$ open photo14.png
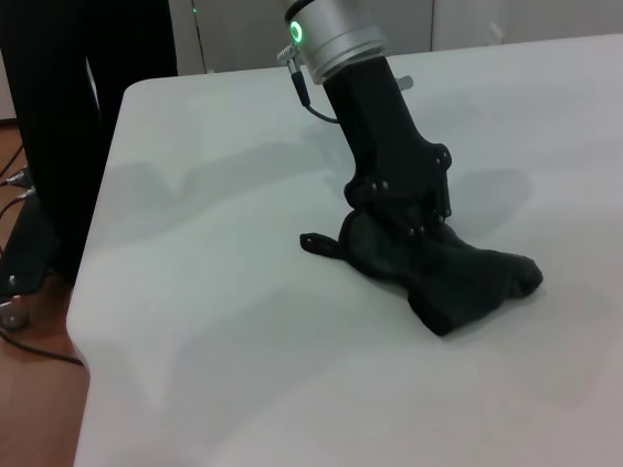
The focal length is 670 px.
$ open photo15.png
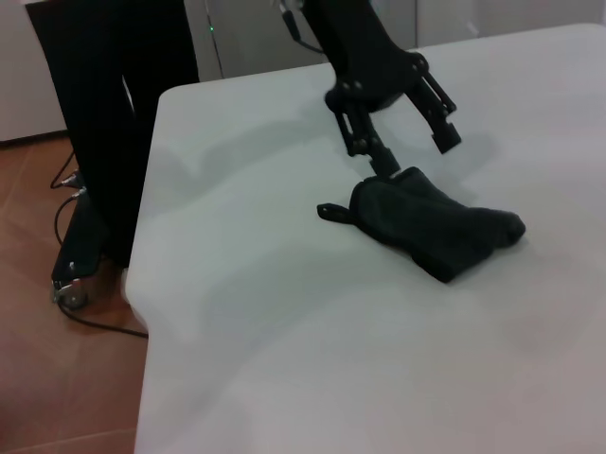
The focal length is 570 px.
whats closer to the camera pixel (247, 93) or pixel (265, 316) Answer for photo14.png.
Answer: Measured from the camera, the closer of pixel (247, 93) and pixel (265, 316) is pixel (265, 316).
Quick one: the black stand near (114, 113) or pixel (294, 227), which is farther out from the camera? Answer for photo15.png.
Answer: Depth comparison of pixel (294, 227) and the black stand near (114, 113): the farther is the black stand near (114, 113).
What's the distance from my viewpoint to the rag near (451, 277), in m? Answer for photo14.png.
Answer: The range from the camera to the rag near (451, 277) is 0.426 m.
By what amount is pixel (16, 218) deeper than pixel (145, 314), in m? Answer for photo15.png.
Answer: The range offset of pixel (16, 218) beyond pixel (145, 314) is 1.323 m.
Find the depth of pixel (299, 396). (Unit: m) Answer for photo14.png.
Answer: The camera sees pixel (299, 396) at a depth of 0.393 m.
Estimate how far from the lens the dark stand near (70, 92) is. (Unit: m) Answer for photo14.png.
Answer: Looking through the camera, the dark stand near (70, 92) is about 1.232 m away.
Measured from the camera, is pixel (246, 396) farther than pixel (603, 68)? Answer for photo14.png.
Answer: No
